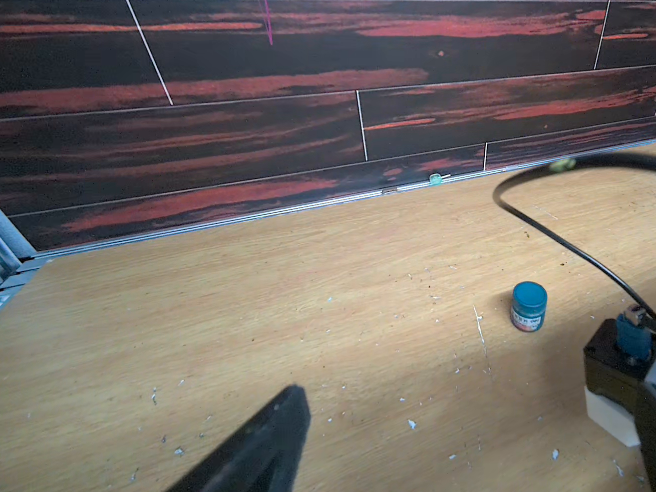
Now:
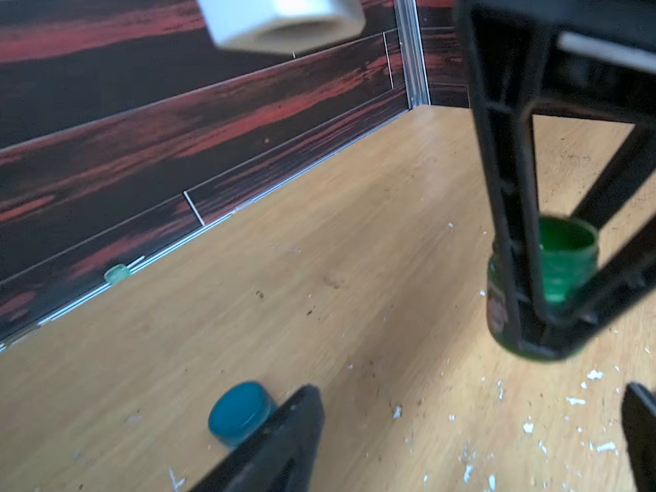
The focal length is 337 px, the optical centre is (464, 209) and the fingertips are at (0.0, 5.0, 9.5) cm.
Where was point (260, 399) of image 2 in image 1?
[544, 298]
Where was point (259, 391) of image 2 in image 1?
[544, 294]
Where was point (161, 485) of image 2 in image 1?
[469, 311]
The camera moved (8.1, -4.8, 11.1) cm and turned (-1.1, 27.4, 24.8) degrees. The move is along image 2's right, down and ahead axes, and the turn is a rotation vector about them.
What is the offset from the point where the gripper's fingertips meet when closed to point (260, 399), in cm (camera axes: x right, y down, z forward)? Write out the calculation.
Match in image 1: (544, 298)
Lens distortion: small
With the camera's turn undone = (544, 298) rotated by (1.1, -27.4, -24.8) degrees = (413, 283)
Shift in x = 413 − 260 = 153 px
Pixels from centre = 413 − 464 = -51 px
Depth = (focal length × move right − pixels from centre × move ahead) ÷ shift = (337 × 8.1 − (-51) × 11.1) ÷ 153 = (2729.7 − (-566.1)) ÷ 153 = 3295.8 ÷ 153 = 21.5 cm
Right of the camera ≈ -13.1 cm
Down from the camera ≈ 11.4 cm
From the fingertips = (right, down, depth) − fingertips = (-13.1, 11.4, 21.5) − (0.0, 5.0, 9.5) = (-13.1, 6.4, 12.0) cm
Between the fingers? no
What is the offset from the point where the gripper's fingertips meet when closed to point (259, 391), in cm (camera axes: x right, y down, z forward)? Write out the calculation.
Match in image 1: (544, 294)
Lens distortion: small
With the camera's turn undone = (544, 294) rotated by (1.1, -27.4, -24.8) degrees = (412, 280)
Shift in x = 412 − 259 = 153 px
Pixels from centre = 412 − 464 = -52 px
Depth = (focal length × move right − pixels from centre × move ahead) ÷ shift = (337 × 8.1 − (-52) × 11.1) ÷ 153 = (2729.7 − (-577.2)) ÷ 153 = 3306.9 ÷ 153 = 21.6 cm
Right of the camera ≈ -13.2 cm
Down from the camera ≈ 11.0 cm
From the fingertips = (right, down, depth) − fingertips = (-13.2, 11.0, 21.6) − (0.0, 5.0, 9.5) = (-13.2, 6.0, 12.1) cm
Between the fingers? no
